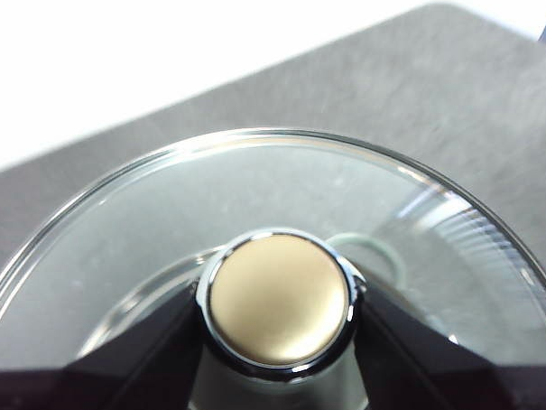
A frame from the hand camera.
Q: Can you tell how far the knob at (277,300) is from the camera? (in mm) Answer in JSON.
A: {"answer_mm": 99}
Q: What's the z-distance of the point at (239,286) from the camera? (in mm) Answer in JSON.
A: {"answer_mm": 102}
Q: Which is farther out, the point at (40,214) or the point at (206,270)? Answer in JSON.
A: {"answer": "point at (40,214)"}
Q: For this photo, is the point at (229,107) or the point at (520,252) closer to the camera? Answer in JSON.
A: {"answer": "point at (520,252)"}
